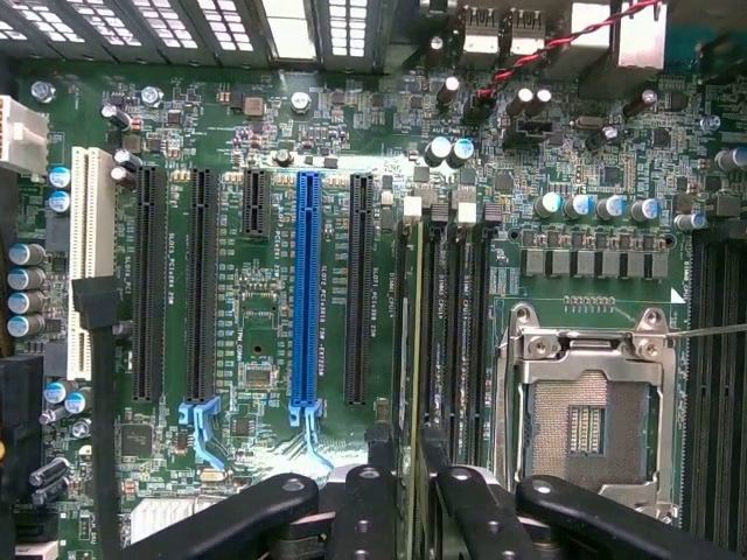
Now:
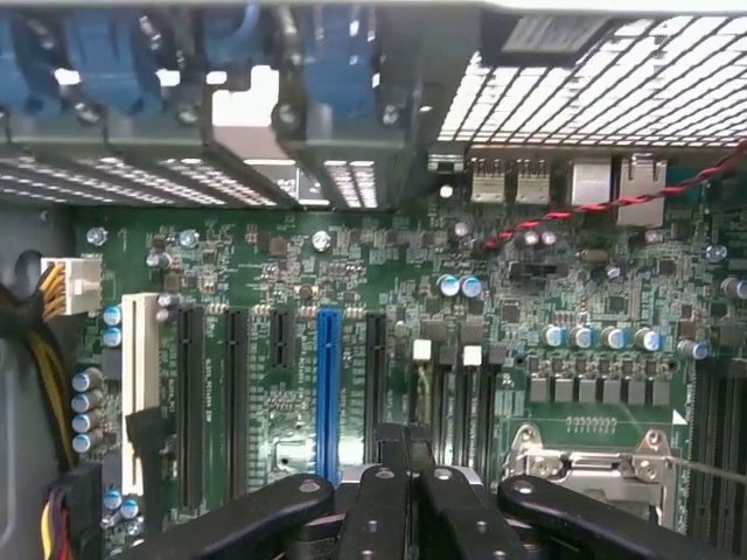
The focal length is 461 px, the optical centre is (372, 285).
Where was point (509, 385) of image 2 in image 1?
[503, 261]
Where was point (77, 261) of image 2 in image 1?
[18, 105]
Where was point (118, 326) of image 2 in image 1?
[66, 188]
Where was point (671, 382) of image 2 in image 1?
[669, 256]
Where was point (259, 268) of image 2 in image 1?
[232, 132]
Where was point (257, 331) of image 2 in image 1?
[228, 201]
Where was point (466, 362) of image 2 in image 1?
[460, 221]
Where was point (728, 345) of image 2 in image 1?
[725, 215]
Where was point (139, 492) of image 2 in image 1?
[87, 378]
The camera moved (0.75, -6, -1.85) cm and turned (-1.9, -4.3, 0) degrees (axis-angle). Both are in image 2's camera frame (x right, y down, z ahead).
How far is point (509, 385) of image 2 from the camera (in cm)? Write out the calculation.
In image 1: (503, 261)
Lens distortion: small
Without the rotation = (503, 261) rotated by (1.9, 4.3, 0) degrees = (542, 245)
Shift in y = 245 − 385 = -140 px
Pixels from centre = 245 − 285 = -40 px
Depth = (focal length × move down − pixels from centre × move ahead) / shift = (461 × (-6) − (-40) × (-1.85)) / (-140) = (-2766 − 74) / (-140) = -2840 / (-140) = 20.3 cm
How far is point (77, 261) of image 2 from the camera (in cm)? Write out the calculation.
In image 1: (18, 105)
Lens distortion: small
Without the rotation = (18, 105) rotated by (1.9, 4.3, 0) degrees = (66, 97)
Shift in y = 97 − 261 = -164 px
Pixels from centre = 97 − 285 = -188 px
Depth = (focal length × move down − pixels from centre × move ahead) / shift = (461 × (-6) − (-188) × (-1.85)) / (-164) = (-2766 − 347.8) / (-164) = -3113.8 / (-164) = 19.0 cm
